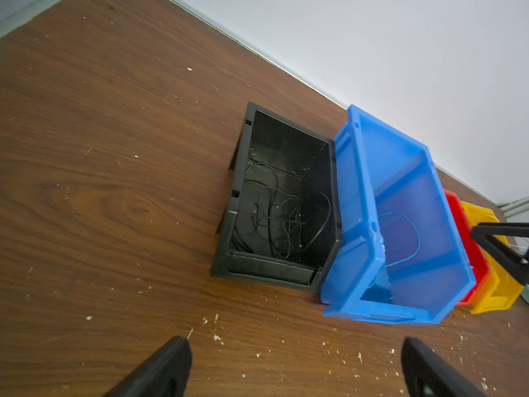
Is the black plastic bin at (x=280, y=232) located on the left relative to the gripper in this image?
Yes.

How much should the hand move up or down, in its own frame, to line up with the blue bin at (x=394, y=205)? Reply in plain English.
The TCP, moving up or down in the end effector's frame to center on the blue bin at (x=394, y=205), needs to go 6.6 cm down.

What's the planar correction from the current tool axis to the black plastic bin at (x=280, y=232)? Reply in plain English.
Aligning the claw with the black plastic bin at (x=280, y=232) in the end effector's frame takes 1.6 cm to the left and 6.4 cm down.

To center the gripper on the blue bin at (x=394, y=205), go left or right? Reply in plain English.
Compared with the jaws, the blue bin at (x=394, y=205) is off to the right.

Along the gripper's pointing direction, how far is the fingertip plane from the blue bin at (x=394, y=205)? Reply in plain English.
For the fingertips to be even with the blue bin at (x=394, y=205), the arm must advance 27.6 cm.

